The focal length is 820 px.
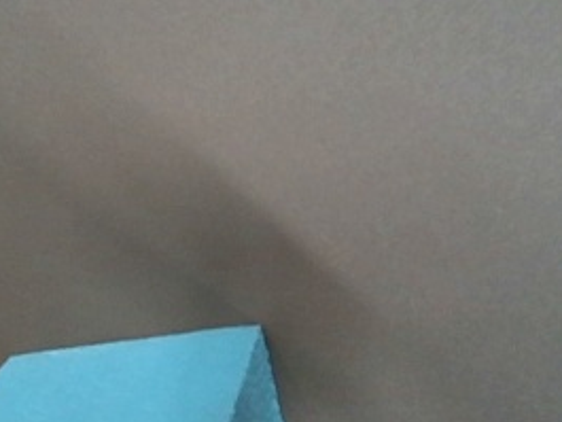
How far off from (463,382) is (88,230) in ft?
0.282

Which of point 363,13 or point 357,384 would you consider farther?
point 357,384

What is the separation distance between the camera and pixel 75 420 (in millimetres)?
150

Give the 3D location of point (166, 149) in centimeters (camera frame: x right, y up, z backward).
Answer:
(-2.4, 1.3, -16.8)

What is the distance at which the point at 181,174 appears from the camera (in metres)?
0.170

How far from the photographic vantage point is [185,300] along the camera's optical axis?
17.8 centimetres

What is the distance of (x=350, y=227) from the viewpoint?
170 millimetres

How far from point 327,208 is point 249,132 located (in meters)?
0.022

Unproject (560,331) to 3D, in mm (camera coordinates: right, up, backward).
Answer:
(55, -24, -172)

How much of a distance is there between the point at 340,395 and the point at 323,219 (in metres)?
0.040

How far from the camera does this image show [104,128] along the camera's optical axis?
168 mm

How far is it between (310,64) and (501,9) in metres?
0.034

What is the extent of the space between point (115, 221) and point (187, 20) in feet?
0.146

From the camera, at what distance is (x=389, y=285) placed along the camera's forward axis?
0.566 feet

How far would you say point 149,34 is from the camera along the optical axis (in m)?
0.162

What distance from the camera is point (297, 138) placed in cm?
16.5

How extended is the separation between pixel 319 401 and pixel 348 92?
0.068 metres

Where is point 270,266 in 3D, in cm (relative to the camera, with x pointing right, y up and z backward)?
(-0.3, -1.2, -17.4)

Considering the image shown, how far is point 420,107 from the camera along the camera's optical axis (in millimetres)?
162
